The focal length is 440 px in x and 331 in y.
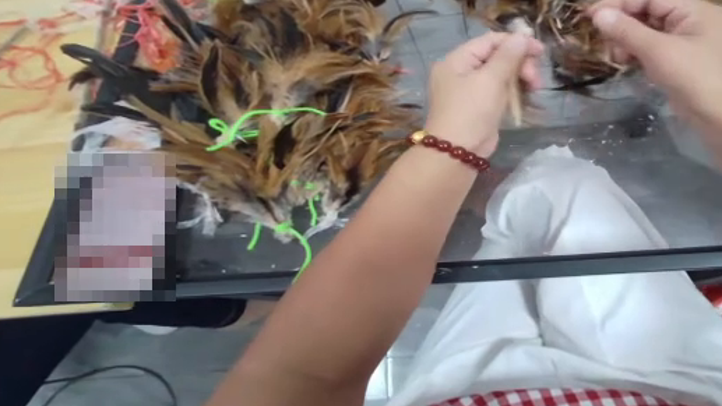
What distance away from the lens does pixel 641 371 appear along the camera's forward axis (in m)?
0.334

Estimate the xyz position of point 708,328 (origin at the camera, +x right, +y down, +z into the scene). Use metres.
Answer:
(0.317, 0.157, 0.346)

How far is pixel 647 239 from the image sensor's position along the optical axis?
37.4 cm

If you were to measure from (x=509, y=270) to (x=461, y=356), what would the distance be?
20.0 cm

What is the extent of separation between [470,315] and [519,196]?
18.5 centimetres

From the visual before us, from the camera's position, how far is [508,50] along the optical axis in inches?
10.59

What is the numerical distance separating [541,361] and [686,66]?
0.350m

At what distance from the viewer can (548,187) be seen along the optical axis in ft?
1.403

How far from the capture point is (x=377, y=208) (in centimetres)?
27.9

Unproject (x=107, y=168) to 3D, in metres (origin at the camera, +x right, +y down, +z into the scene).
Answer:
(-0.200, -0.039, 0.437)

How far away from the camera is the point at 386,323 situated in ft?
0.905

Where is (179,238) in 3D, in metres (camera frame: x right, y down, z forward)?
(-0.139, 0.037, 0.416)

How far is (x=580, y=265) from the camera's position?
28.6cm

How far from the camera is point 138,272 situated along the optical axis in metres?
0.376

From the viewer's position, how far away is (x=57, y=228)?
0.411 m
